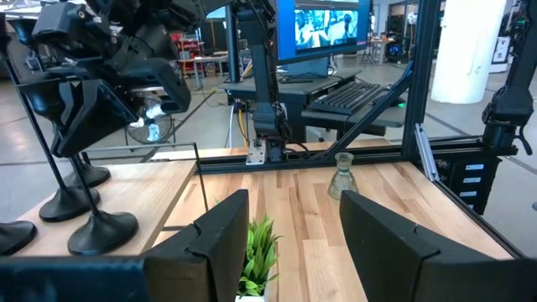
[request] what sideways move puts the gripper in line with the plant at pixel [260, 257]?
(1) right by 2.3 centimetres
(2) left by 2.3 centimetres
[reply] 2
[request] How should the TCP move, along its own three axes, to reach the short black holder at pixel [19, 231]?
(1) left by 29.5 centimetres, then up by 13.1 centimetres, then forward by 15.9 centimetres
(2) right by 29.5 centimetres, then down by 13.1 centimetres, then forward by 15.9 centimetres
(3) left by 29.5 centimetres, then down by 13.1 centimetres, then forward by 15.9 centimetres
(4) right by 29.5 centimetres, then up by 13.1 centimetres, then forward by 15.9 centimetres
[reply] 3
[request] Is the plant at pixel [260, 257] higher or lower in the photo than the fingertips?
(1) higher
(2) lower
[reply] 2
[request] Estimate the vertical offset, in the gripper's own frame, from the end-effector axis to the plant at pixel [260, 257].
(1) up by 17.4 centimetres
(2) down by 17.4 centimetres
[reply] 2
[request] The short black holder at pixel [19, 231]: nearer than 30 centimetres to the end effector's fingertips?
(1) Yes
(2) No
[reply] 2
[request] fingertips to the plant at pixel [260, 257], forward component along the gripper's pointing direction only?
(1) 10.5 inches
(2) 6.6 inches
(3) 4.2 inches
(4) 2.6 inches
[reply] 2
